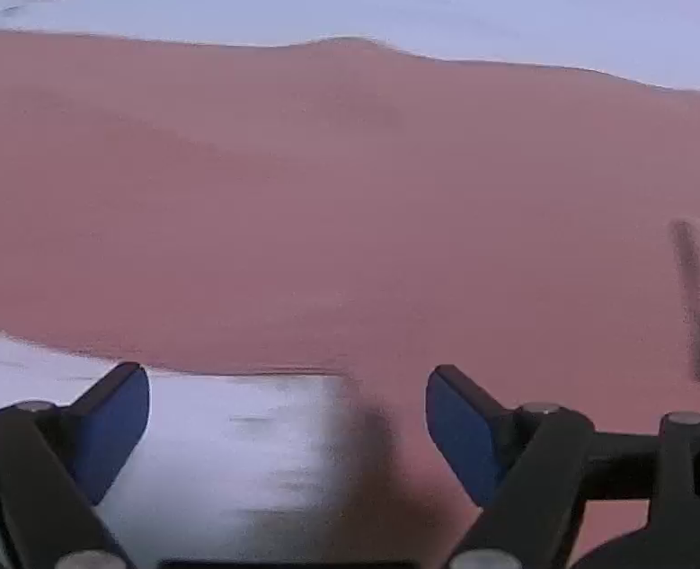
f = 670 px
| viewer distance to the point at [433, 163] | 264 mm |
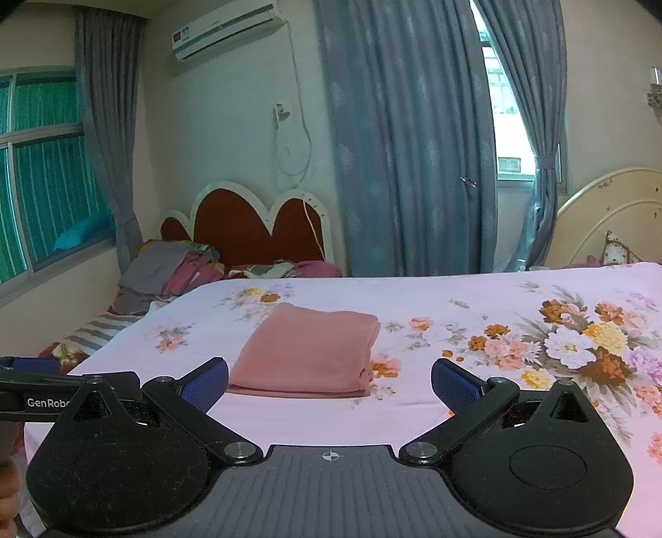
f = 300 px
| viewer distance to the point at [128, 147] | 1767 mm |
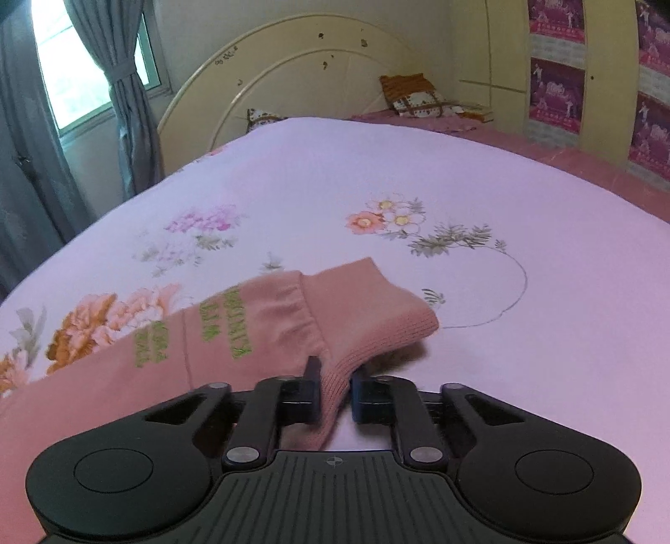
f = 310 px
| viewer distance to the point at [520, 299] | 119 mm |
